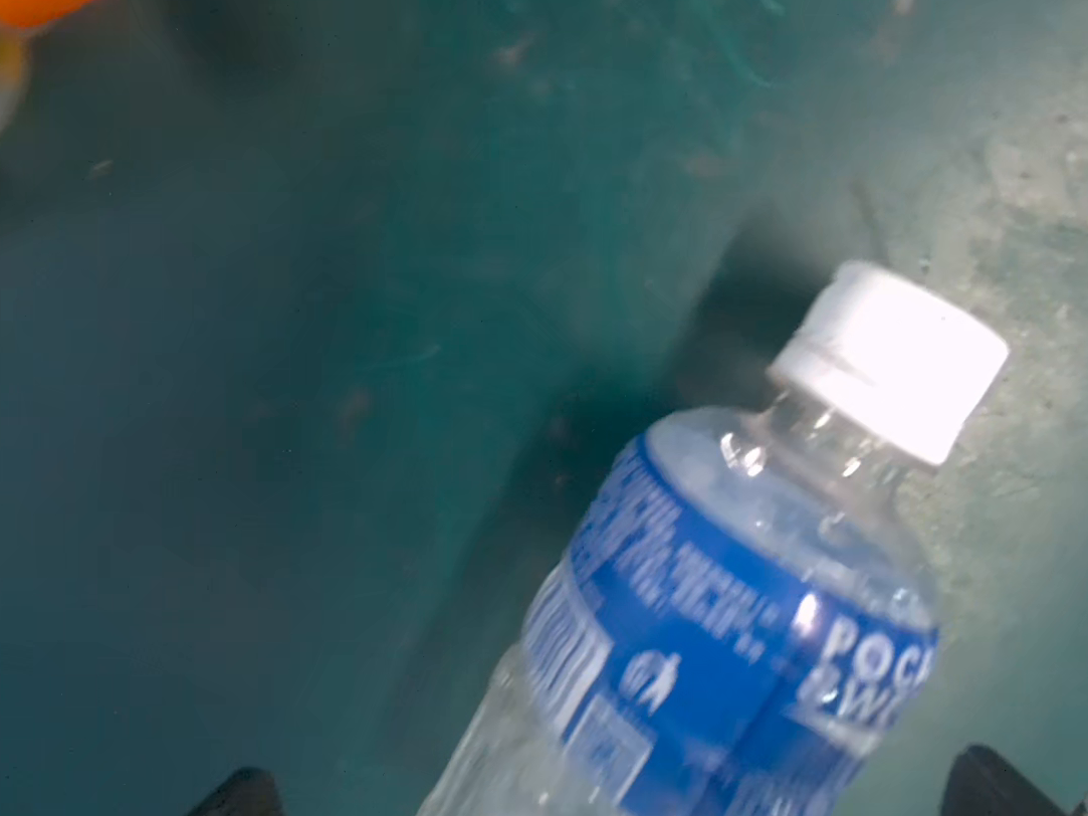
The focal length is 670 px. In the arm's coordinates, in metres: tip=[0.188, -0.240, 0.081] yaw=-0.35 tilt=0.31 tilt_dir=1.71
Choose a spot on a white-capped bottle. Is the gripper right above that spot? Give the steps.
White-capped bottle: pixel (690, 682)
Spot straight below the gripper: (603, 710)
Offset right in the image: about 0.013 m
Offset up in the image: about 0.007 m
Image right, in the arm's axes = (cos(yaw), sin(yaw)) = (cos(-0.35), sin(-0.35)) = (0.939, -0.343)
Image up, in the arm's axes = (-sin(yaw), cos(yaw)) = (0.343, 0.939)
Move = offset right * image right + offset up * image up = 0.013 * (0.939, -0.343) + 0.007 * (0.343, 0.939) = (0.015, 0.002) m
Goal = tip + move = (0.188, -0.240) + (0.015, 0.002) = (0.203, -0.238) m
Distance to move = sqrt(0.015^2 + 0.002^2) = 0.015 m
Lined up (within 0.02 m)? 0.015 < 0.02, so yes
